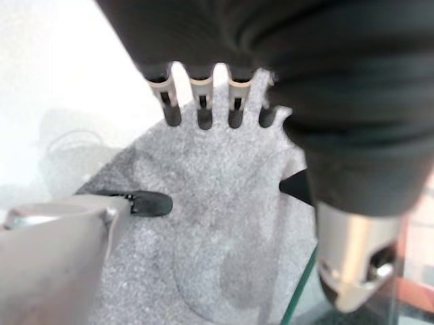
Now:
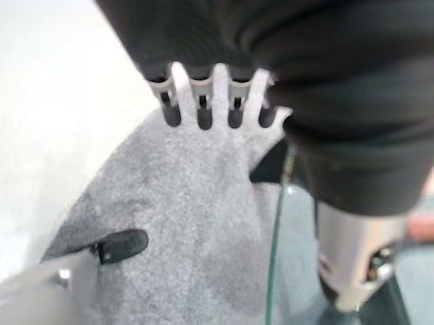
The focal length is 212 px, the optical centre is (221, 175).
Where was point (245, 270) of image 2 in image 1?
[244, 267]
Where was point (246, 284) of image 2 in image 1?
[240, 280]
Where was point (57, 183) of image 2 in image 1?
[111, 128]
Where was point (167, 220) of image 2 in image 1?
[192, 196]
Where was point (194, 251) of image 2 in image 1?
[206, 233]
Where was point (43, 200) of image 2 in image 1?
[95, 139]
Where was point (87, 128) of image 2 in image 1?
hidden
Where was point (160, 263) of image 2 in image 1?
[174, 232]
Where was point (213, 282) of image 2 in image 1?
[213, 267]
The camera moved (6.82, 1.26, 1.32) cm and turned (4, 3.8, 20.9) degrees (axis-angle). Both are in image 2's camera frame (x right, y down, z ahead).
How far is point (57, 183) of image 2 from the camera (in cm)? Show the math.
Same point in image 1: (111, 128)
Lens distortion: small
Without the rotation = (111, 128) rotated by (-4, -3.8, -20.9) degrees = (86, 188)
Shift in x = 86 − 57 = 29 px
Pixels from centre = 86 − 221 = -135 px
Depth = (focal length × move right − pixels from centre × move ahead) ÷ shift = (212 × 6.82 − (-135) × 1.32) ÷ 29 = (1445.84 − (-178.2)) ÷ 29 = 1624.04 ÷ 29 = 56.0 cm
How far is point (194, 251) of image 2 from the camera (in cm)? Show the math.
Same point in image 1: (206, 233)
Lens distortion: small
Without the rotation = (206, 233) rotated by (-4, -3.8, -20.9) degrees = (217, 253)
Shift in x = 217 − 194 = 23 px
Pixels from centre = 217 − 221 = -4 px
Depth = (focal length × move right − pixels from centre × move ahead) ÷ shift = (212 × 6.82 − (-4) × 1.32) ÷ 23 = (1445.84 − (-5.28)) ÷ 23 = 1451.12 ÷ 23 = 63.1 cm
